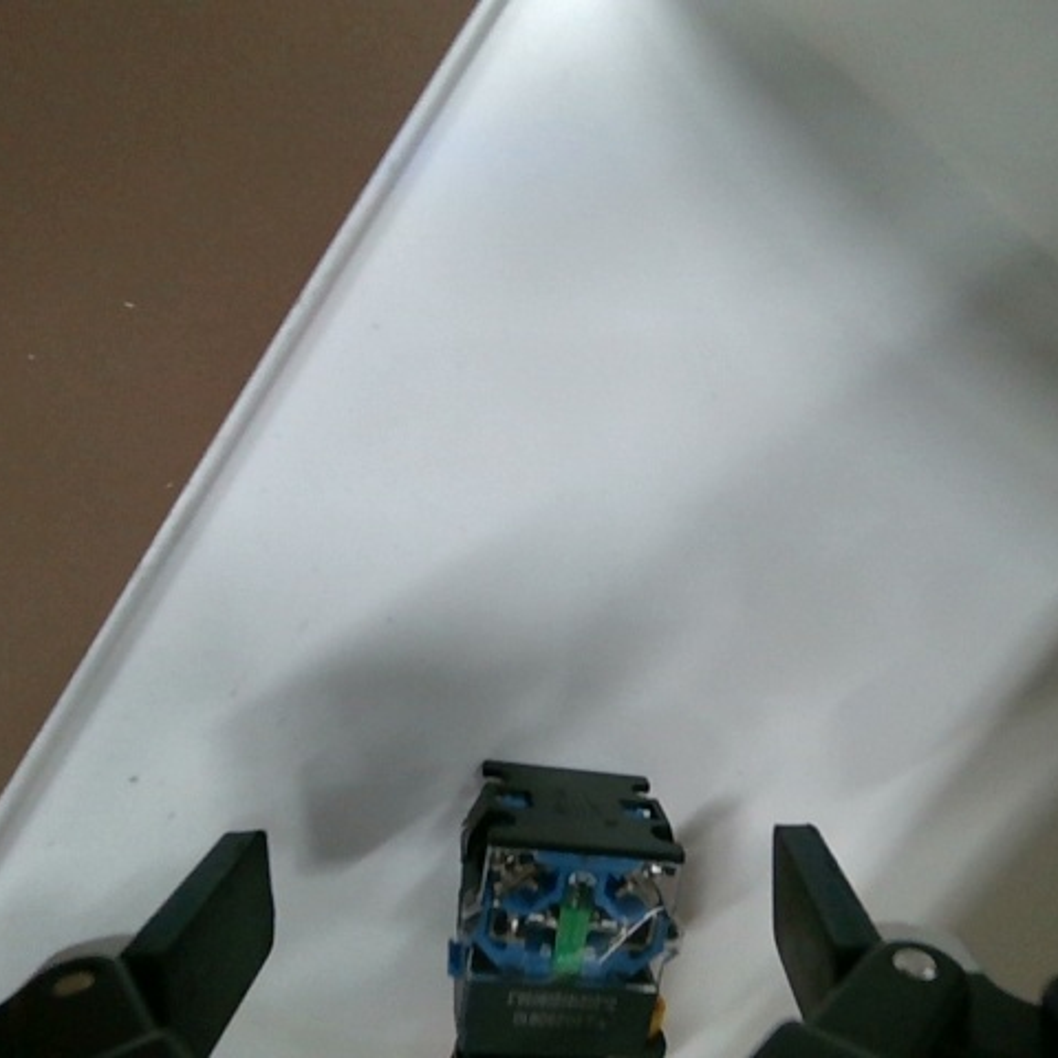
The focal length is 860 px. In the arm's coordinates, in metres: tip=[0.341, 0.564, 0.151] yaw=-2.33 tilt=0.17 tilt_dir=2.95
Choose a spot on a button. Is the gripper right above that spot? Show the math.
Button: at (525, 937)
Going straight down, the gripper lands at: (522, 842)
Offset right in the image ~ -0.001 m
Offset up in the image ~ 0.001 m
Image right, in the arm's axes = (cos(yaw), sin(yaw)) = (cos(-2.33), sin(-2.33)) = (-0.688, -0.725)
Image up, in the arm's axes = (-sin(yaw), cos(yaw)) = (0.725, -0.688)
Move = offset right * image right + offset up * image up = -0.001 * (-0.688, -0.725) + 0.001 * (0.725, -0.688) = (0.001, 0.000) m
New position = tip + move = (0.341, 0.564) + (0.001, 0.000) = (0.342, 0.564) m
Distance to move = sqrt(0.001**2 + 0.000**2) = 0.001 m
Lined up (within 0.02 m)? 0.001 < 0.02, so yes
